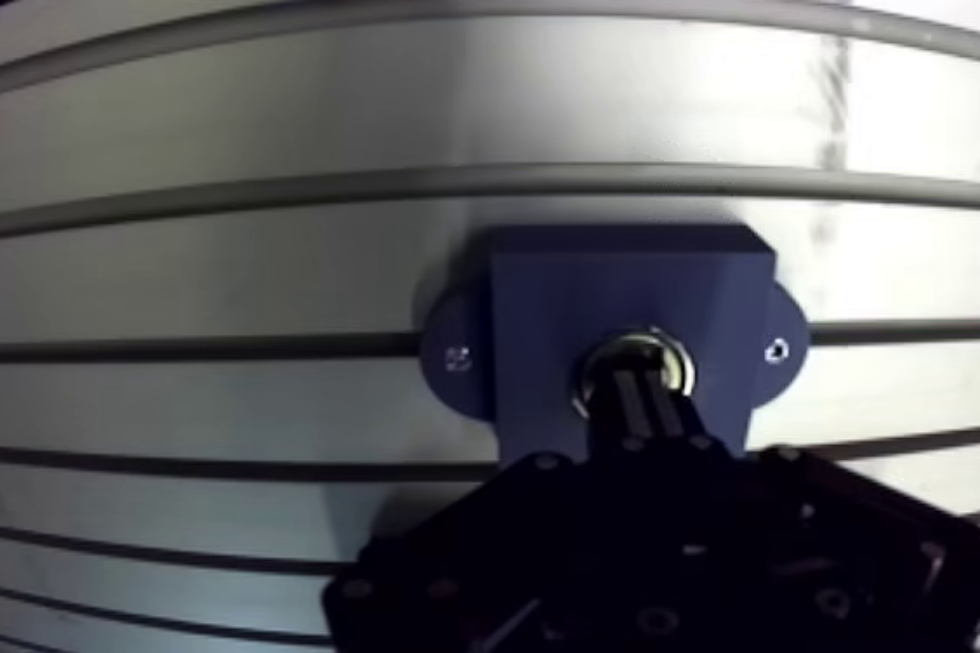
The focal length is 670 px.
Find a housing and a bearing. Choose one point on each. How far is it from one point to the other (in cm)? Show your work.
Housing: at (549, 313), depth ≈ 17.2 cm
Bearing: at (675, 353), depth ≈ 17.6 cm
Gap in the image plane ≈ 3.5 cm
Depth gap = 17.6 - 17.2 = 0.4 cm
Total distance = sqrt(gap in the image plane^2 + depth gap^2) = sqrt(3.5^2 + 0.4^2) = 3.5 cm
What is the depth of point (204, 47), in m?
0.159
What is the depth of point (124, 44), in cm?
16.2
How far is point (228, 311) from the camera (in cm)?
19.5
